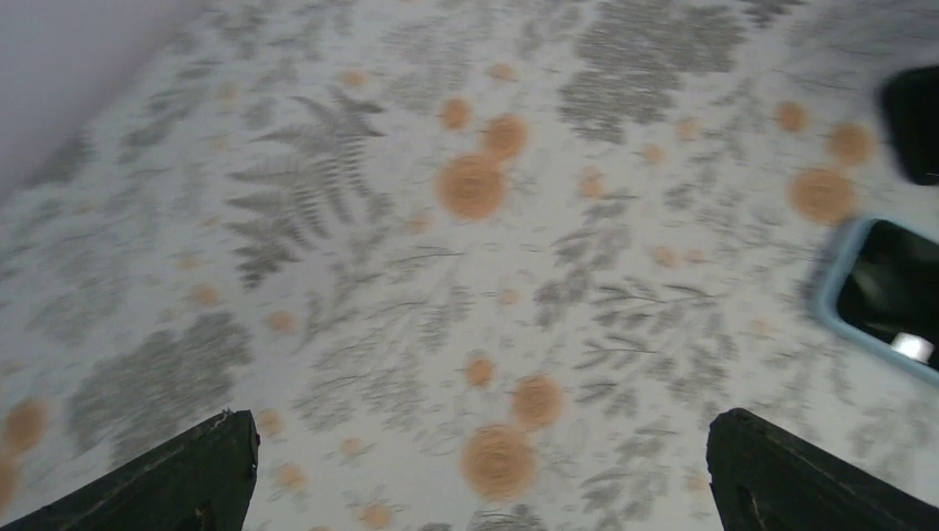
To reach the black phone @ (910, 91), what x, y, z offset in mm should be added to the fingertip position? Axes are the camera's: x forward, y right, z down.
(210, 281, -146)
